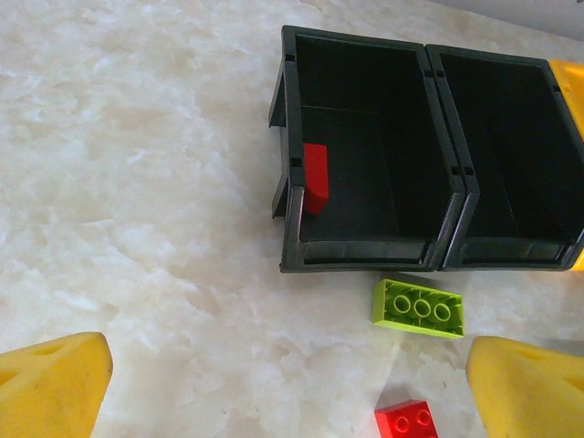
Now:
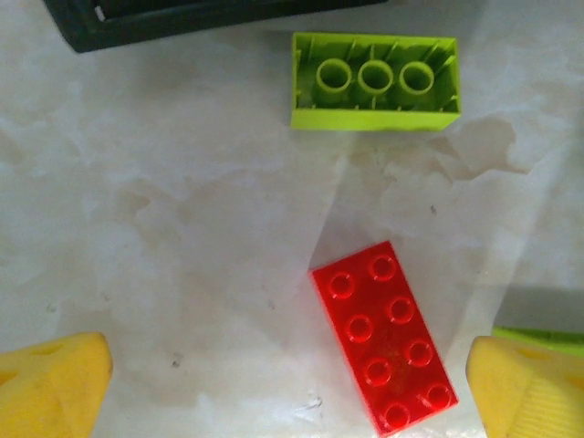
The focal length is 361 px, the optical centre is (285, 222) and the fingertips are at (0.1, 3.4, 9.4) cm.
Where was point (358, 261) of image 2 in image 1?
[410, 411]
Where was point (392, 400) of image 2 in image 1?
out of view
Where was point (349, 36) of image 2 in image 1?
[410, 284]
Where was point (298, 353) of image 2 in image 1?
out of view
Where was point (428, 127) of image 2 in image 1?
[445, 337]
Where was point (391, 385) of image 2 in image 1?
out of view
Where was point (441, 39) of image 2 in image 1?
[454, 295]
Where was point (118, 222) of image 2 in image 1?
[270, 362]
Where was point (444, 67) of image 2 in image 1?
[455, 307]
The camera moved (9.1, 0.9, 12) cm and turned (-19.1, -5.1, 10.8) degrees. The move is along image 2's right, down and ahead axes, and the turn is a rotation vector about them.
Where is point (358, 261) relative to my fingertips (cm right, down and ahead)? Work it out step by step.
Same point in image 1: (410, 411)
Lens distortion: small
With the camera's turn undone = (410, 411) rotated by (19.1, 5.1, -10.8) degrees = (454, 254)
Disparity in x = 454 - 358 = 96 px
Pixels from centre = 454 - 285 = 169 px
Depth = (focal length * move right - pixels from centre * move ahead) / disparity = (361 * 9.1 - 169 * 12) / 96 = (3285.1 - 2028) / 96 = 1257.1 / 96 = 13.1 cm
Right of the camera = (x - centre x) * depth / focal length = (358 - 285) * 13.1 / 361 = 2.6 cm
Down from the camera = (y - centre y) * depth / focal length = (261 - 222) * 13.1 / 361 = 1.4 cm
Offset = (right, down, depth) - fingertips = (2.6, 1.4, 13.1) - (0.1, 3.4, 9.4) = (2.5, -2.0, 3.7) cm
Between the fingers? no
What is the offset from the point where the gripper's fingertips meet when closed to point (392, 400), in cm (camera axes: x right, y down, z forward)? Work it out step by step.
Same point in image 1: out of view, so can't triangulate
Depth ≈ 12.4 cm
Right of the camera = (x - centre x) * depth / focal length = (392 - 285) * 12.4 / 361 = 3.7 cm
Down from the camera = (y - centre y) * depth / focal length = (400 - 222) * 12.4 / 361 = 6.1 cm
Offset = (right, down, depth) - fingertips = (3.7, 6.1, 12.4) - (0.1, 3.4, 9.4) = (3.6, 2.7, 3.0) cm
Between the fingers? no
